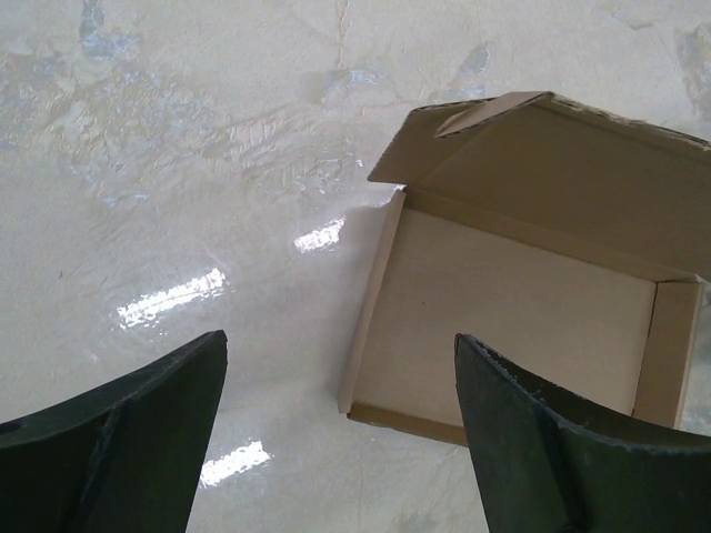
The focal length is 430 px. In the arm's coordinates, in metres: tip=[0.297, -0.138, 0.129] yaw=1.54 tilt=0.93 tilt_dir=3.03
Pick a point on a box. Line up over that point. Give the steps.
Box: at (547, 232)
Spot straight below the gripper: (325, 325)
Offset right in the image ≈ 0.135 m
Offset up in the image ≈ 0.057 m
Image right, in the arm's axes = (cos(yaw), sin(yaw)) = (cos(1.54), sin(1.54)) = (0.031, 1.000)
Image up, in the arm's axes = (-sin(yaw), cos(yaw)) = (-1.000, 0.031)
Move = offset right × image right + offset up × image up = 0.135 × (0.031, 1.000) + 0.057 × (-1.000, 0.031) = (-0.053, 0.137) m
New position = tip + move = (0.297, -0.138) + (-0.053, 0.137) = (0.244, -0.001) m
Length of the move = √((-0.053)² + 0.137²) = 0.147 m
Lined up before moving (within 0.02 m)? 0.147 ≥ 0.02, so no
